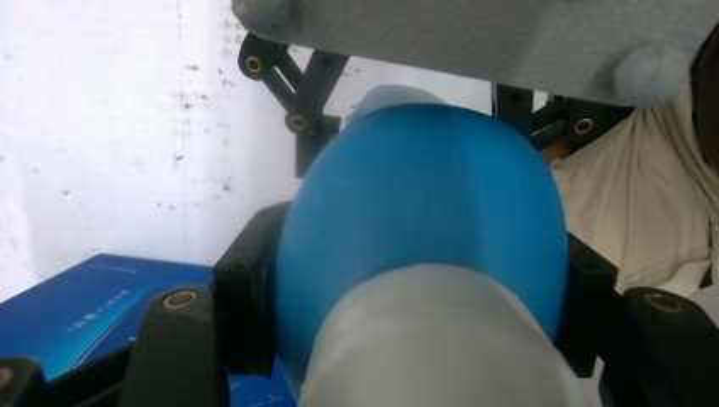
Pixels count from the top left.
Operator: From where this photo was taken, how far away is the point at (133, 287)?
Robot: 30.8 cm
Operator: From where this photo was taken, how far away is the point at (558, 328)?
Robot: 8.4 cm
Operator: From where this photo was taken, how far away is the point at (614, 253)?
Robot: 31.6 cm
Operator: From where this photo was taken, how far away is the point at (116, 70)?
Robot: 30.6 cm
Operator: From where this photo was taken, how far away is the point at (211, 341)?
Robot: 6.2 cm
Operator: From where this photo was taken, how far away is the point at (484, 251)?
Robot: 7.2 cm
